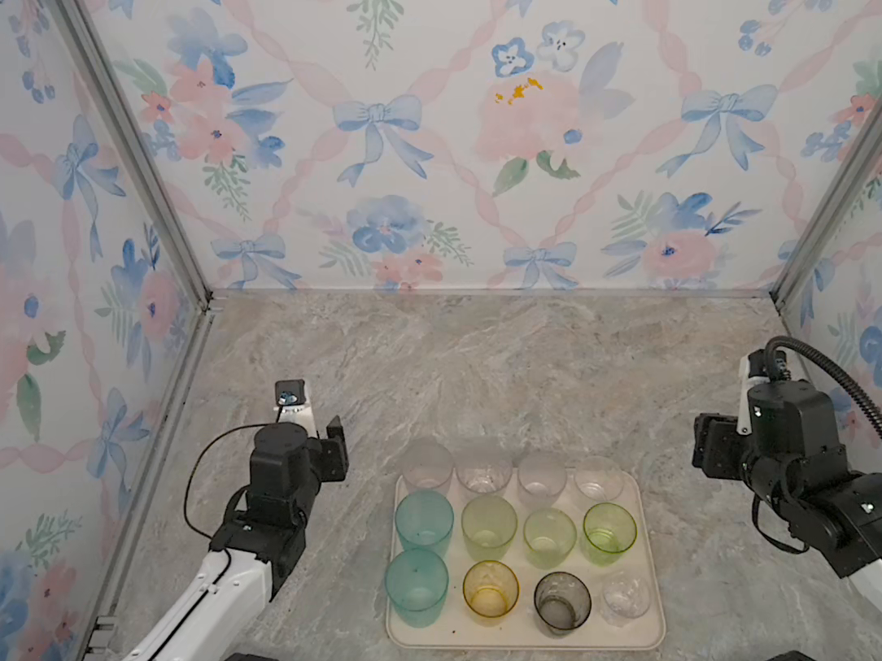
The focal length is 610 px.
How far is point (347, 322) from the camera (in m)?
1.202
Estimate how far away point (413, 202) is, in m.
1.122
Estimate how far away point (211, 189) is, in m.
1.097
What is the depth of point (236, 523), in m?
0.637
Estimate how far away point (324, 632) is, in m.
0.828
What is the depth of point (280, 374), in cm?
112.6
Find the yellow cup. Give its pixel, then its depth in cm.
(491, 591), 85.7 cm
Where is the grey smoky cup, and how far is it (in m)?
(562, 603), 0.845 m
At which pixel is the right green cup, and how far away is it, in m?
(609, 528), 0.906 m
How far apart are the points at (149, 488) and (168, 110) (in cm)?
61.2
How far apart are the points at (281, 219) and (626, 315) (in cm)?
70.2
